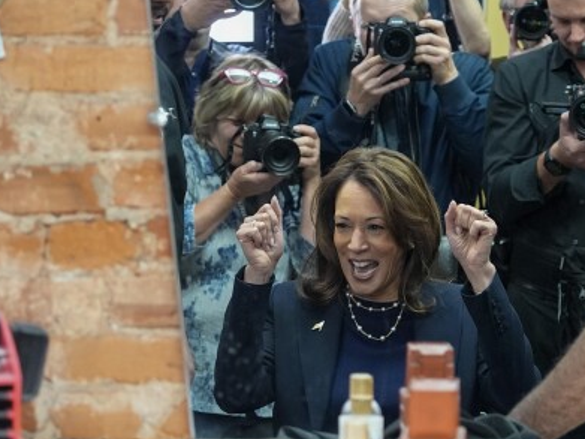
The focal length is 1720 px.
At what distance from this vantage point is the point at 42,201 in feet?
8.72

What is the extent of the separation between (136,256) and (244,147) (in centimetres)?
24

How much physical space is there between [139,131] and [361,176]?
344 millimetres

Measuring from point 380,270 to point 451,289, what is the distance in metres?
0.11

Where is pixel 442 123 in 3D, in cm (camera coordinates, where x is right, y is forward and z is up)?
(23, 264, 15)

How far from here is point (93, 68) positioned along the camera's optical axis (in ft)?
8.67

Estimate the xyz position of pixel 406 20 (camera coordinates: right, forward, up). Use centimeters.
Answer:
(17, 264, 31)

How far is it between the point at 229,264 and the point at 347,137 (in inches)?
10.5

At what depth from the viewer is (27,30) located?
2.65 meters

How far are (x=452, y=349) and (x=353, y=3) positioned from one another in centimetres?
55

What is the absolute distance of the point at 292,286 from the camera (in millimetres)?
2649

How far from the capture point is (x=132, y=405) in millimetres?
2678

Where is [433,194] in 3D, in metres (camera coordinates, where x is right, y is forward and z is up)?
(0.22, 2.63, 0.04)

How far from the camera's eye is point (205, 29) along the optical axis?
2.63 metres

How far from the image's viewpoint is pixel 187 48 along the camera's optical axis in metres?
2.64

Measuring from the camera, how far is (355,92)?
264 cm

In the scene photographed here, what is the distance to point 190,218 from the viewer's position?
2.65 m

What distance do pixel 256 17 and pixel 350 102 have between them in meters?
0.19
